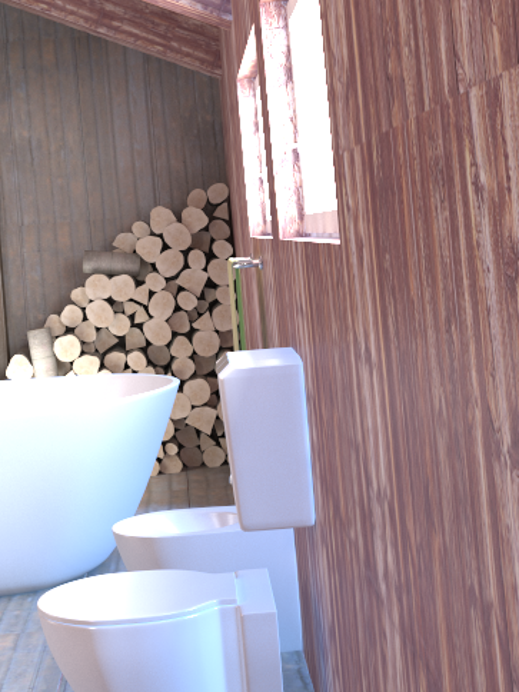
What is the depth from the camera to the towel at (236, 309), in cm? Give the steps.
Edges: (238, 257), (235, 349)
Actual span across the view ≈ 30.8 cm
Span in pixels = √((238 − 235)² + (349 − 257)²) = 92 px
Focal length ≈ 1270 px
Depth = focal length × actual span ÷ span in pixels = 1270 × 30.8 ÷ 92 = 425.2 cm
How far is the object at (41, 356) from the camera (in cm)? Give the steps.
Edges: (39, 327), (48, 377)
Actual span across the view ≈ 25.5 cm
Span in pixels = √((48 − 39)² + (377 − 327)²) = 51 px
Depth = focal length × actual span ÷ span in pixels = 1270 × 25.5 ÷ 51 = 635.0 cm
